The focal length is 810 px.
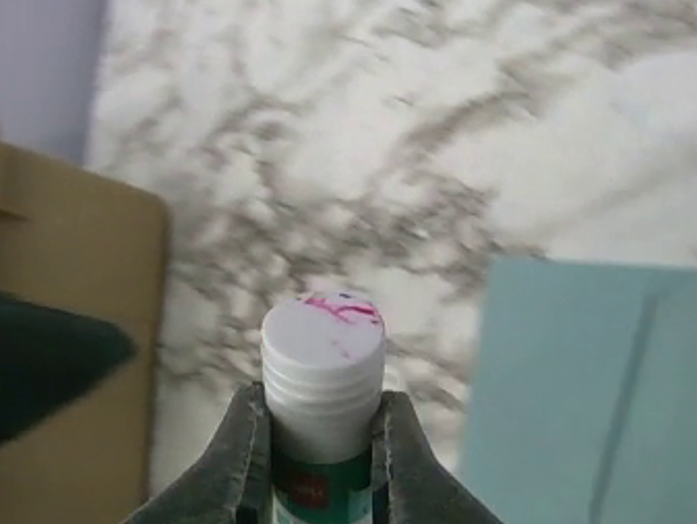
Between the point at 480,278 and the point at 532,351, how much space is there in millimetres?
53

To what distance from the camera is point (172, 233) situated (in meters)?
0.676

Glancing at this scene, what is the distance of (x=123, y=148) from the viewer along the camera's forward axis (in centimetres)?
77.2

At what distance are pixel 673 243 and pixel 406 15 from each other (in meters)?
0.244

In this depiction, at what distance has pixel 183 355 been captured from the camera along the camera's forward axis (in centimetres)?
63.2

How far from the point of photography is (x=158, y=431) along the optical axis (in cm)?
63.6

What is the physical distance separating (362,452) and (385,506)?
0.042m

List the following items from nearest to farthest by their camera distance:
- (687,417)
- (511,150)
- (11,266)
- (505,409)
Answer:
(687,417), (505,409), (511,150), (11,266)

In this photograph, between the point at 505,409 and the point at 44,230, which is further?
the point at 44,230

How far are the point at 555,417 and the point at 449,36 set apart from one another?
9.32 inches

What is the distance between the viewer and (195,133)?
681mm

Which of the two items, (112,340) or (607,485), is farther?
(607,485)

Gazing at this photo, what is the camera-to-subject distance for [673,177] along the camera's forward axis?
36.7 cm

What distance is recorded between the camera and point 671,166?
36.9 cm

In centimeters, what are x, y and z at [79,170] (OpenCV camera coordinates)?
(-20.1, -6.8, 61.7)

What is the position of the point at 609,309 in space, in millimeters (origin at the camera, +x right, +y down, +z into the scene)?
(123, 22, 377)

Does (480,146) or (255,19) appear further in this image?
(255,19)

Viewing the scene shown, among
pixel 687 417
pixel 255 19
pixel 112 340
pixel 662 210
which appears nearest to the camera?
pixel 112 340

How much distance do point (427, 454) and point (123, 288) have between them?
55.5 cm

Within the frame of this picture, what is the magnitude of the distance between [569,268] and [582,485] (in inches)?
4.11

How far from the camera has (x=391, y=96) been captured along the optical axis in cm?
51.6

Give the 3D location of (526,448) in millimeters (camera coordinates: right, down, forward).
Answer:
(88, 92, 394)

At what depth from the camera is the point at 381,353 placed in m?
0.127
